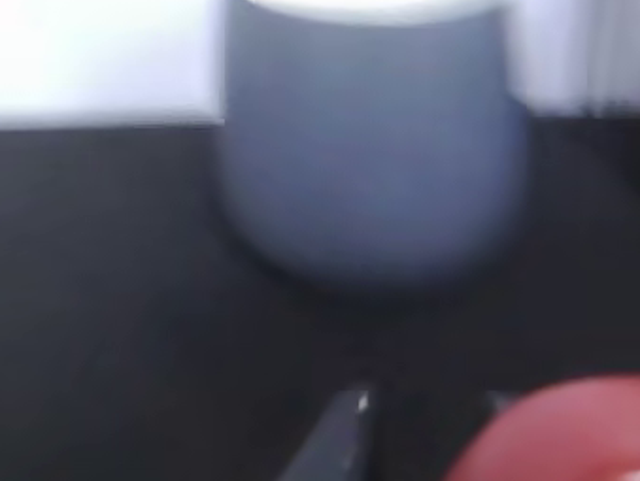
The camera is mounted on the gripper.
Q: Is it the spot at [633, 176] or the spot at [299, 240] that's closer to the camera?
A: the spot at [299, 240]
Q: Depth check: is the spot at [320, 48] in front of the spot at [155, 274] from the camera's point of view? Yes or no?
A: yes
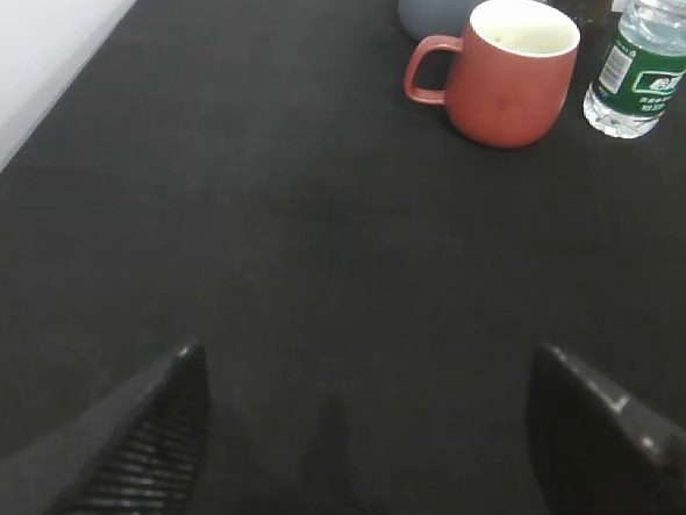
Q: Is it the spot at [391, 44] or the spot at [409, 255] that's closer to the camera?
A: the spot at [409, 255]
Q: Depth check: is the spot at [340, 209] in front of the spot at [148, 305] from the camera's point of view? Yes or no?
A: no
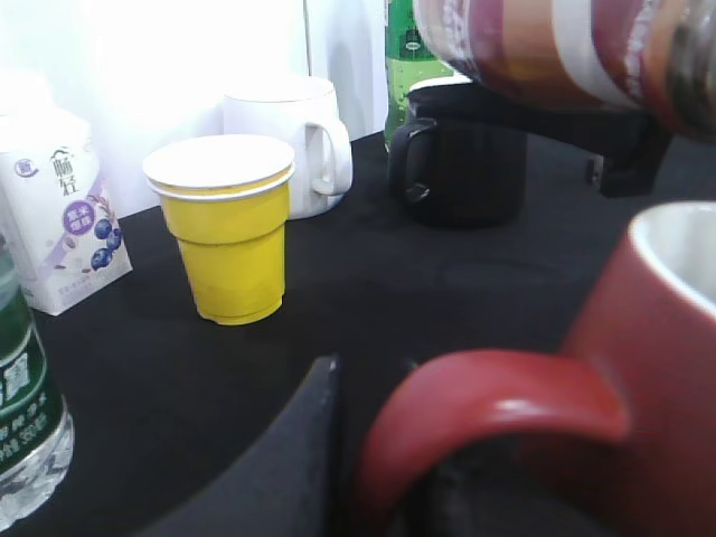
Q: Is it the spot at [247, 470] or the spot at [208, 73] that's closer to the camera?
A: the spot at [247, 470]
Q: Depth check: is the spot at [233, 30] in front of the spot at [516, 171] from the camera's point of view? Yes or no?
A: no
